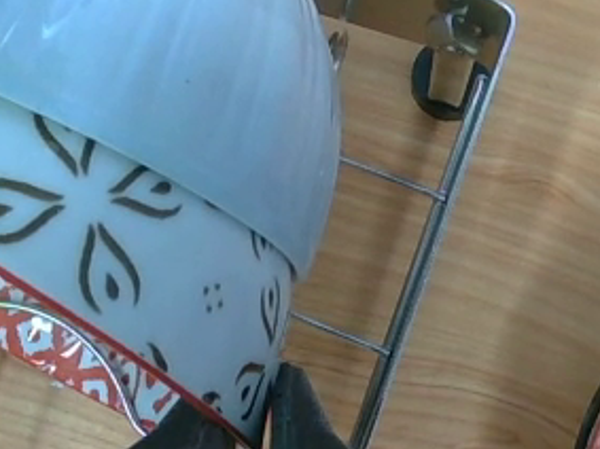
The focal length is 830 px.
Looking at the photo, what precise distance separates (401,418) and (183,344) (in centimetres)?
13.3

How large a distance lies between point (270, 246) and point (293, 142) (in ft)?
0.051

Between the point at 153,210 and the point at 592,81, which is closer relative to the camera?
the point at 153,210

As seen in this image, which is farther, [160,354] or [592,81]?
[592,81]

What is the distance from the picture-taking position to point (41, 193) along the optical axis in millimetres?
96

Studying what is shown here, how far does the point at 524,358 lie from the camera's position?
0.228 metres

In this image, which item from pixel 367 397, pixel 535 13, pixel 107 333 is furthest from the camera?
pixel 535 13

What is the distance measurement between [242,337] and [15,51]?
4.9 centimetres

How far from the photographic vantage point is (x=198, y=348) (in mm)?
109

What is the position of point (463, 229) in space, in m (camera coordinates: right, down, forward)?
(0.046, 0.002, 0.236)

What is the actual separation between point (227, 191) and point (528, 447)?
0.489ft

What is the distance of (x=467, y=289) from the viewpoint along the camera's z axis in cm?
23.2

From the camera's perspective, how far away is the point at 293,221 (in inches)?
4.87

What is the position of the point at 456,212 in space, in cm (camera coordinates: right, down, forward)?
(4.5, -0.3, 23.7)

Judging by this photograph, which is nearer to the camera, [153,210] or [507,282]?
[153,210]

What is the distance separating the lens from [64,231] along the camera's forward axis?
0.096 meters

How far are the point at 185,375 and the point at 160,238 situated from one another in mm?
19

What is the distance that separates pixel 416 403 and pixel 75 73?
15.8 cm

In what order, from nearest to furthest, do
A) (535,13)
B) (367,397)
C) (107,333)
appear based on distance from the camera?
(107,333)
(367,397)
(535,13)

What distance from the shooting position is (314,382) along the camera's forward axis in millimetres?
231

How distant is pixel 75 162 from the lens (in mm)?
99

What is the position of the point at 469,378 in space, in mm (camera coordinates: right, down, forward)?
(47, 43, 228)

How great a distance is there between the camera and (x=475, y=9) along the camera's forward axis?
0.172 metres
